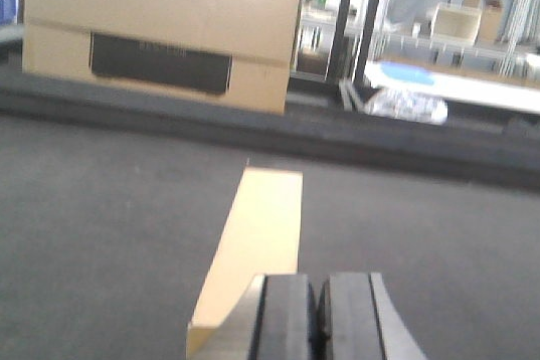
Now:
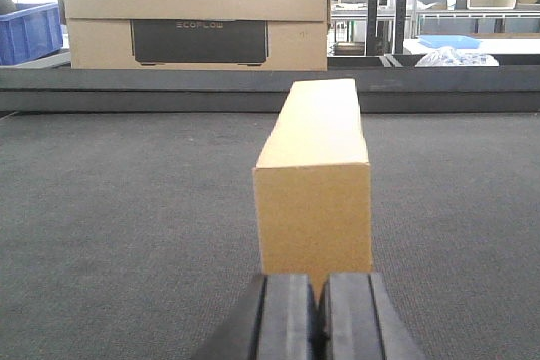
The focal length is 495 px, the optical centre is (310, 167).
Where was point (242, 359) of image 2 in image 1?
on the gripper
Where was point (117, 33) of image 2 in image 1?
[75, 43]
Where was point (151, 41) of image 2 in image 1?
[110, 56]
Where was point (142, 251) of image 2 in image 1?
[70, 314]
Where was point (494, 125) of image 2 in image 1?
[431, 191]
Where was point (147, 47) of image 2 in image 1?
[105, 61]
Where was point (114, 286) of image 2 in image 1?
[37, 355]
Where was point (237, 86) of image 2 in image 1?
[193, 116]
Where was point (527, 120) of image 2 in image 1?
[461, 189]
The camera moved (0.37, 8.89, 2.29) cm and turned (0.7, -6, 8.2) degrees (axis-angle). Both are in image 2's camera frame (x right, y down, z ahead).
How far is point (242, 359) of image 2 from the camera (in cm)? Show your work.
Match in image 1: it moves with the camera, so can't triangulate
Depth by eye ≈ 8.2 cm
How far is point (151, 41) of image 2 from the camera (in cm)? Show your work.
Match in image 1: (110, 56)
Lens distortion: small
With the camera's turn undone = (110, 56) rotated by (-0.7, 6, -8.2) degrees = (156, 91)
Parallax in y = 91 - 41 = 50 px
Pixels from centre = 91 - 167 = -76 px
Depth = (focal length × move down - pixels from centre × move ahead) / parallax = (495 × 8.89 - (-76) × 2.29) / 50 = (4400.55 - (-174.04)) / 50 = 4574.59 / 50 = 91.5 cm
